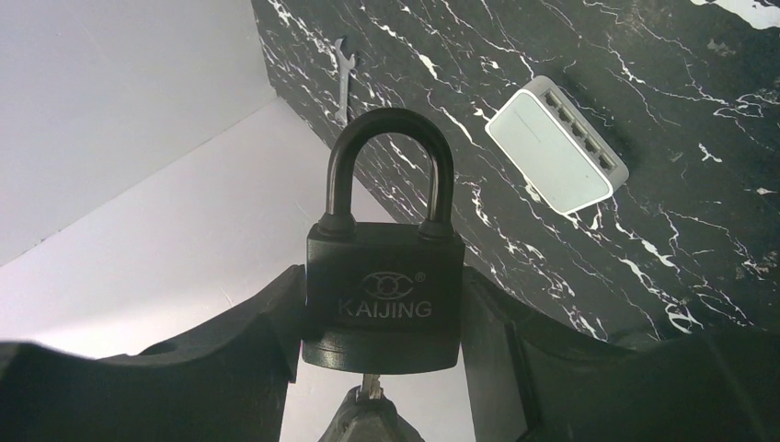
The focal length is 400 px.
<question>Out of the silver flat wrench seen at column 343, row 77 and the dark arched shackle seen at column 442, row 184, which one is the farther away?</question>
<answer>The silver flat wrench, by depth.</answer>
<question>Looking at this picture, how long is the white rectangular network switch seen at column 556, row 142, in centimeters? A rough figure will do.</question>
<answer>Roughly 10 cm at its longest.</answer>
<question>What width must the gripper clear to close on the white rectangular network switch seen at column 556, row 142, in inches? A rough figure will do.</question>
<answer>Looks like 3 in.</answer>
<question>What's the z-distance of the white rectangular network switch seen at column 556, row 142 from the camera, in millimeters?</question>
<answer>Maybe 297 mm.</answer>
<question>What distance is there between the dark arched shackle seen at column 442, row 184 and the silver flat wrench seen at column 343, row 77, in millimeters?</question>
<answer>Roughly 457 mm.</answer>
